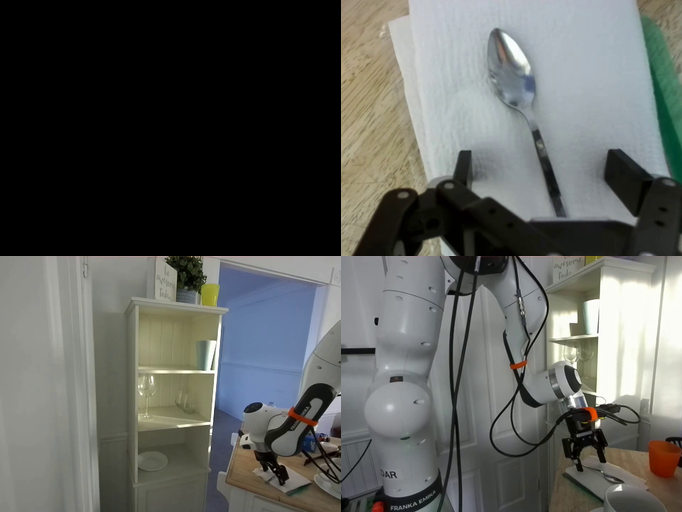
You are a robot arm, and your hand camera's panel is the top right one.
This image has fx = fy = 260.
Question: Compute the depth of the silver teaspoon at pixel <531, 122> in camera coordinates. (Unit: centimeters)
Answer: roughly 16.4 centimeters

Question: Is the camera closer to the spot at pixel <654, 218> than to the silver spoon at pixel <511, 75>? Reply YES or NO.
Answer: YES

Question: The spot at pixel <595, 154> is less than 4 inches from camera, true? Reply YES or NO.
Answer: NO

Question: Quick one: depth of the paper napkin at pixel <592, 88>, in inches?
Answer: roughly 6.7 inches

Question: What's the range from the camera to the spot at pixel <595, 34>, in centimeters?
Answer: roughly 17.5 centimeters

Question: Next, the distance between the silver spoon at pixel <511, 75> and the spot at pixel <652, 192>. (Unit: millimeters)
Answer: roughly 96 millimeters

